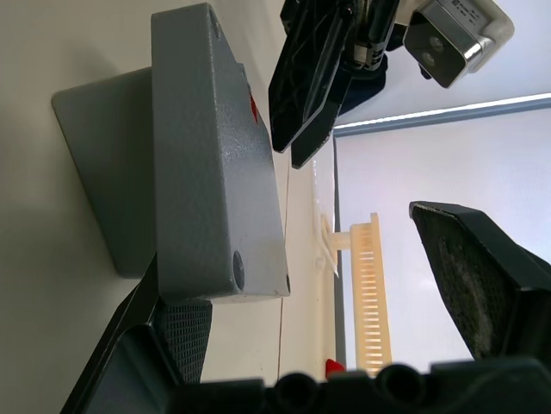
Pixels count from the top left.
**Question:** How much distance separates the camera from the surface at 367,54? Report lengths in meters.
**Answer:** 0.187

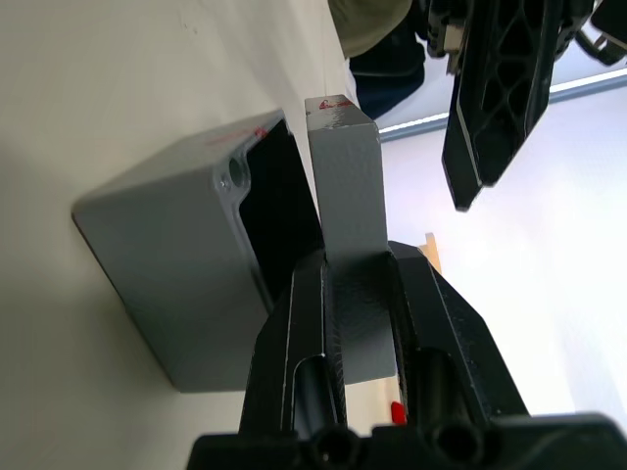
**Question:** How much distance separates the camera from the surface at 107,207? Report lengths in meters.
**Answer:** 0.093

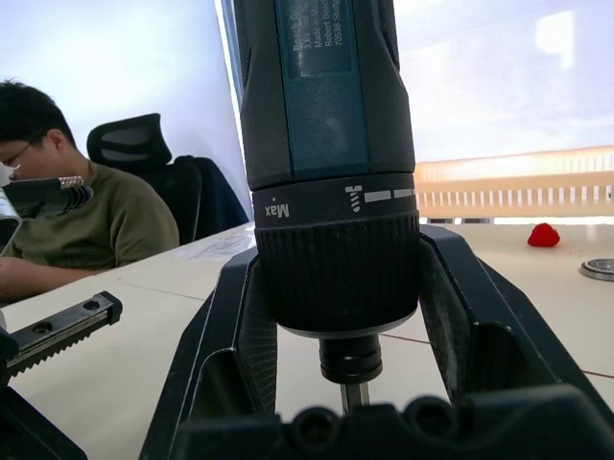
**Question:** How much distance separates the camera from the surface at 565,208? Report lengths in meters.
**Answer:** 0.418

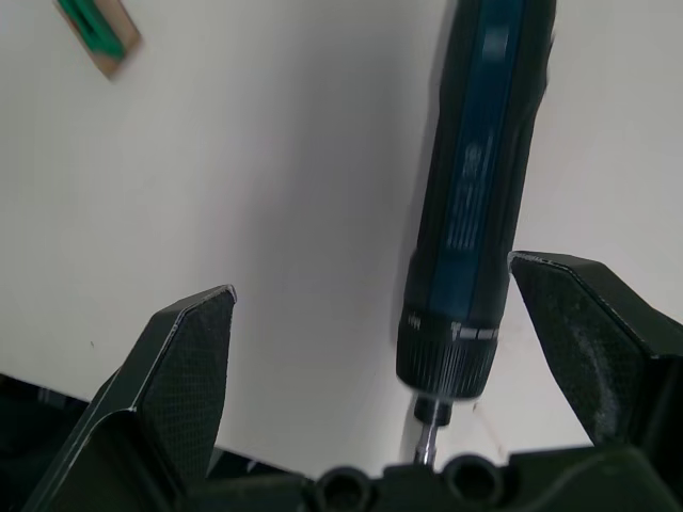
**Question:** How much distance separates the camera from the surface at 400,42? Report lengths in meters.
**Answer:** 0.185

